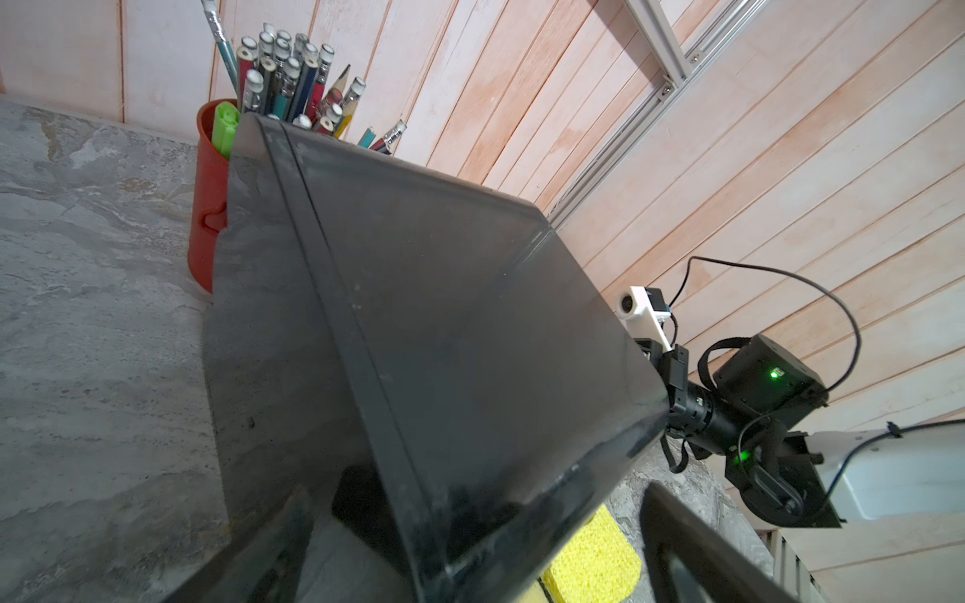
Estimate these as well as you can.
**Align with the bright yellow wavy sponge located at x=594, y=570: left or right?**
right

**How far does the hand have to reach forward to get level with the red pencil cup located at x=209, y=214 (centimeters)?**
15.8 centimeters

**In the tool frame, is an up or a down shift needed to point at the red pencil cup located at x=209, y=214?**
up

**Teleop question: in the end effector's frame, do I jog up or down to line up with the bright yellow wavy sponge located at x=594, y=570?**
down

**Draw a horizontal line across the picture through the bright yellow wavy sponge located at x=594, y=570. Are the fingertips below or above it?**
above

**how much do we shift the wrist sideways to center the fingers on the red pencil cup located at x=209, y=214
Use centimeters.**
left 17.1 centimeters

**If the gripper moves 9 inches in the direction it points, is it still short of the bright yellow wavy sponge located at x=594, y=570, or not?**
no

